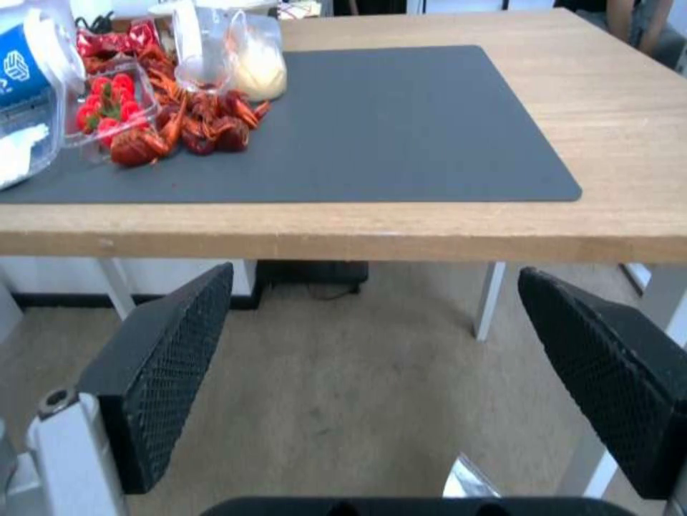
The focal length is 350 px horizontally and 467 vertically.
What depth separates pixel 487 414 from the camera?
958 millimetres

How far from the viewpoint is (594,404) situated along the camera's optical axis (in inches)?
3.48

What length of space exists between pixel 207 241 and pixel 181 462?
32.35 inches

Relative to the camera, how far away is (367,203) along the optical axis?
285 millimetres

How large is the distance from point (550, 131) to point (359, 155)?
19.1cm

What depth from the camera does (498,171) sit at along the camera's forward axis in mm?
299

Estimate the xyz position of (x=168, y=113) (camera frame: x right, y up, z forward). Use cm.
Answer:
(-19.6, 12.1, 38.0)

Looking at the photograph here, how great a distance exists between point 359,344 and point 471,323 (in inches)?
15.10

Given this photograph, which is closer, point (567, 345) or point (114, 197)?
point (567, 345)

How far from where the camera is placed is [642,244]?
23.8 cm

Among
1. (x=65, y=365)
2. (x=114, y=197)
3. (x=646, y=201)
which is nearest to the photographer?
(x=646, y=201)

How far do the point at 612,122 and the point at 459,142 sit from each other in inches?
6.15

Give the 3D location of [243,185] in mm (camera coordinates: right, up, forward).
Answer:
(-94, 50, 317)

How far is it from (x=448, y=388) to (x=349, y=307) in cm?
39.4

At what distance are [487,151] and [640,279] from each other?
1291 mm

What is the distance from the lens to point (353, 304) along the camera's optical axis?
1240 mm

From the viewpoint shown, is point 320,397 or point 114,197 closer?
point 114,197

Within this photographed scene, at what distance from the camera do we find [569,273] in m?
1.317

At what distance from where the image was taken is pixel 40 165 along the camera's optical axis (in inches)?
13.00

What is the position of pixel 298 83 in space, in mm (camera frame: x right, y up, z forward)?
(-67, 186, 487)

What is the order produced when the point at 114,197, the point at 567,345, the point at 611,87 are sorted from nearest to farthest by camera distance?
the point at 567,345 → the point at 114,197 → the point at 611,87

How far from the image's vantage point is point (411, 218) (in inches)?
10.53

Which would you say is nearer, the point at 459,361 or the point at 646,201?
the point at 646,201
